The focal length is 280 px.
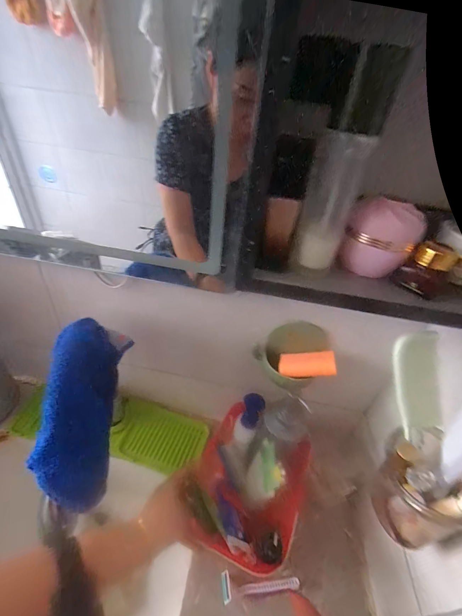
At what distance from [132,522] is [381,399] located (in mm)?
424

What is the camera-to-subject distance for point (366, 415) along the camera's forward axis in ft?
1.657

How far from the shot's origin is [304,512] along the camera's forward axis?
19.68 inches

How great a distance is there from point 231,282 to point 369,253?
0.567 feet

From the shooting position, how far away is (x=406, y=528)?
0.992 ft

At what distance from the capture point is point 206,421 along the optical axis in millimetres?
596

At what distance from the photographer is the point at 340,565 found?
0.443 m

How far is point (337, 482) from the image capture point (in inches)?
19.82

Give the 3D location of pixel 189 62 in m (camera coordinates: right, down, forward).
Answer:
(-0.188, -1.095, 1.248)

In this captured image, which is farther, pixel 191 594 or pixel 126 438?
pixel 126 438

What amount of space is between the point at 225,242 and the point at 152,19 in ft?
4.348

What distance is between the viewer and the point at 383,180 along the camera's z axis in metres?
0.231

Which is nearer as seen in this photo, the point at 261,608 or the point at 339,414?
the point at 261,608

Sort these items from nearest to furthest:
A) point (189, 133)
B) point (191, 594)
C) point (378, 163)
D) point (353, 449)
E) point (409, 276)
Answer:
1. point (378, 163)
2. point (409, 276)
3. point (191, 594)
4. point (353, 449)
5. point (189, 133)

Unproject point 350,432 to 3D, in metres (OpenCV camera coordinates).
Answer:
(0.219, 0.230, 0.514)

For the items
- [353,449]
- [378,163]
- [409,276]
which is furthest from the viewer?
[353,449]

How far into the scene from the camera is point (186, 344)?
509 mm

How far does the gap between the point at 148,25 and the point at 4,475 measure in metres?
1.632

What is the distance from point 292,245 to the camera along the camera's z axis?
0.849 ft

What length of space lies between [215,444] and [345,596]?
0.285 meters

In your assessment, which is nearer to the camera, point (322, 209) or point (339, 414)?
point (322, 209)

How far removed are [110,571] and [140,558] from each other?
3.1 centimetres

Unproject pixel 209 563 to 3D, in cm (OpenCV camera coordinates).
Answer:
(-3.4, 39.4, 43.1)
